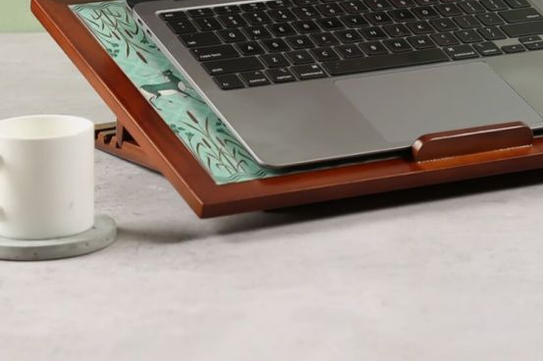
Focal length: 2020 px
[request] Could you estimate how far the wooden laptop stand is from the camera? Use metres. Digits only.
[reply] 1.39
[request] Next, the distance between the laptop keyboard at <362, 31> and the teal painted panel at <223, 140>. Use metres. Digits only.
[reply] 0.17
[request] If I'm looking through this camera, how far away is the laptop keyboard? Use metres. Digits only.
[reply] 1.51
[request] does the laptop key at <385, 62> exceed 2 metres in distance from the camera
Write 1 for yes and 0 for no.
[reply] 0
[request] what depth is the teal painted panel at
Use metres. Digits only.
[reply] 1.39
